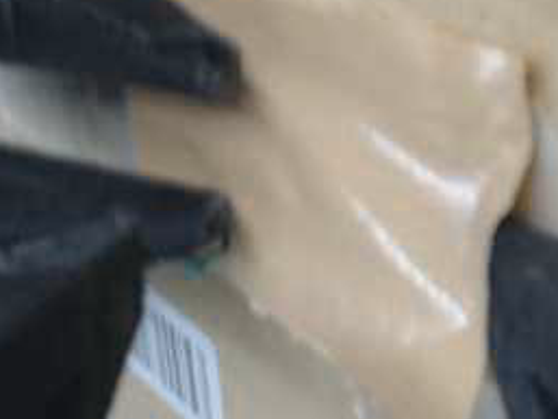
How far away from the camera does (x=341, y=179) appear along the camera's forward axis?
164 mm

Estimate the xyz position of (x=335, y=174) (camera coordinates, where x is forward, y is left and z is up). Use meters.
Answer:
(0.164, -0.007, 0.004)

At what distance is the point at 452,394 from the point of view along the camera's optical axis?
0.159 m

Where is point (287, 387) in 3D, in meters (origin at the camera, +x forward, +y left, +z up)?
(0.201, -0.001, -0.026)

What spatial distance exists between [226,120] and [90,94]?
0.115 feet

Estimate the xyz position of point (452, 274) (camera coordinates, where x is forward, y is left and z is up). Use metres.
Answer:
(0.154, -0.019, -0.007)

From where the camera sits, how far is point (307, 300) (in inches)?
6.97

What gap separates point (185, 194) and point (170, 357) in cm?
5.3

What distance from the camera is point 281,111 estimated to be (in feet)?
0.552

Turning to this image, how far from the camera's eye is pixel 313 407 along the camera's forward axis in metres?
0.198

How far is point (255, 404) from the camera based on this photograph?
0.211m

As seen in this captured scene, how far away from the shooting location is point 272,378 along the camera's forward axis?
0.204 meters

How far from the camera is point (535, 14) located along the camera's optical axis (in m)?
0.131

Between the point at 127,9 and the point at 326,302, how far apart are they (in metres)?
0.044

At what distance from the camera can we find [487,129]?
141 mm

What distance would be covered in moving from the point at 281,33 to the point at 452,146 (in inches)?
1.07
